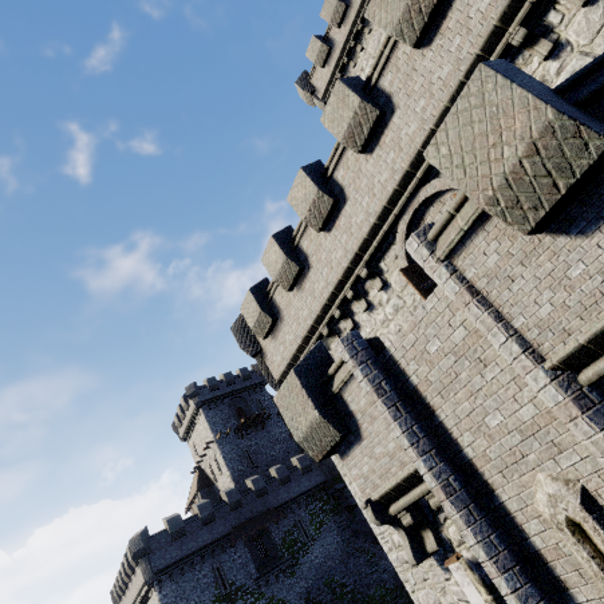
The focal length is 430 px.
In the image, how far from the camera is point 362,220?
12.8 meters

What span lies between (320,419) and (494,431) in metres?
3.53

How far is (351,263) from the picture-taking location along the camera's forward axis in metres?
13.5

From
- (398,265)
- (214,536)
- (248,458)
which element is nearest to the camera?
(398,265)

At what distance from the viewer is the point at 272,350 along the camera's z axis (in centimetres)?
1819

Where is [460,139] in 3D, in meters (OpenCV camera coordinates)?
(2.09, -2.15, 5.58)

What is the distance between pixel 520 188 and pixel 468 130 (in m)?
1.01

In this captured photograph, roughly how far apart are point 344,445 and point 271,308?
873 cm

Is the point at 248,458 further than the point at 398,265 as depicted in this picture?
Yes

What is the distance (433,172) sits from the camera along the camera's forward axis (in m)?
11.1

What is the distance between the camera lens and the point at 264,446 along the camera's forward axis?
56.0m

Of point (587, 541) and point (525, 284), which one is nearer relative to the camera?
point (525, 284)

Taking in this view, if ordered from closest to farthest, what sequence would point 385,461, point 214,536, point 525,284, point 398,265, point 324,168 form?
point 525,284, point 385,461, point 398,265, point 324,168, point 214,536

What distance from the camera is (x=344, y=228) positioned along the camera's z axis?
1349 centimetres

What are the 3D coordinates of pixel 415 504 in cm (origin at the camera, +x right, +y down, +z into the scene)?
(226, 398, 887)

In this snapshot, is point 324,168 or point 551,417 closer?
point 551,417

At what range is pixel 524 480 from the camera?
697 centimetres

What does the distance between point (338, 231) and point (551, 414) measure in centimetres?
864

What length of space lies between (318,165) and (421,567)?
13.3 m

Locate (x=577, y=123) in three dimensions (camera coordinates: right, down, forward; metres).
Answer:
(3.00, -1.95, 4.61)

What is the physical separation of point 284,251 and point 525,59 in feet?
30.1

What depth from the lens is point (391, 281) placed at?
1286 cm

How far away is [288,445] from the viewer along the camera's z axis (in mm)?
57378
